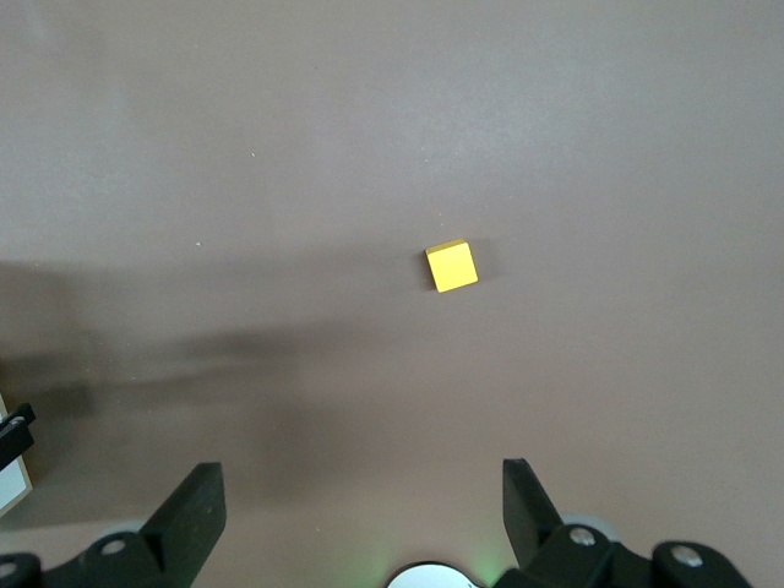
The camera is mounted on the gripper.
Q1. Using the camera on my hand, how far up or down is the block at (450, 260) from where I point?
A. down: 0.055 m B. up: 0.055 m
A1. B

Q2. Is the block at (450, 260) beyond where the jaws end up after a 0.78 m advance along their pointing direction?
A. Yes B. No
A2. B

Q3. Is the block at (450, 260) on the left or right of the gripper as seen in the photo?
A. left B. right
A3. B

